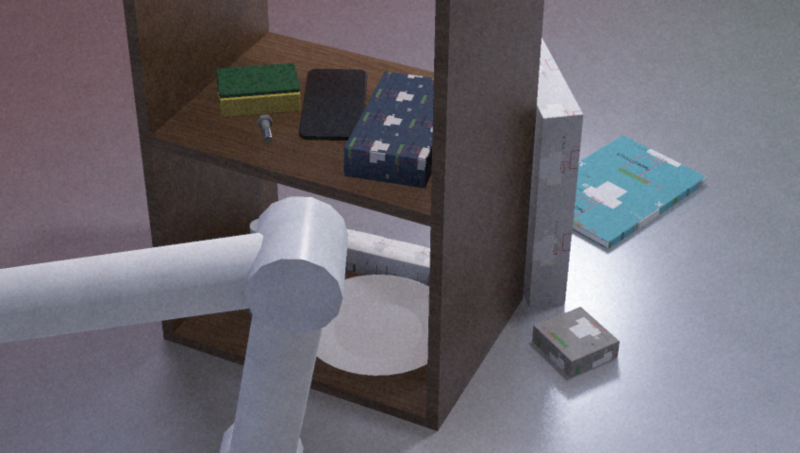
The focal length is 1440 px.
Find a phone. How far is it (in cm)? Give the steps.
Pixel: (332, 103)
Edges: (303, 101), (364, 107)
Size in the image = sqrt((364 - 303)**2 + (107 - 101)**2) = 61 px
Actual size ~ 7.4 cm
Depth = focal length * actual size / size in the image = 1440 * 7.4 / 61 = 174.7 cm
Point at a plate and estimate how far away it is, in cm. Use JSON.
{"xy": [378, 327], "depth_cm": 187.1}
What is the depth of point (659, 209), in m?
2.100
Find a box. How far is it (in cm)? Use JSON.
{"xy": [394, 133], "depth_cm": 162.2}
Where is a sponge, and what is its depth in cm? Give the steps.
Pixel: (258, 90)
Edges: (217, 93), (299, 86)
Size in the image = sqrt((299 - 217)**2 + (93 - 86)**2) = 82 px
Actual size ~ 9.7 cm
Depth = focal length * actual size / size in the image = 1440 * 9.7 / 82 = 170.3 cm
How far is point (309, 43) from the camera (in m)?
1.864
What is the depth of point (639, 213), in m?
2.088
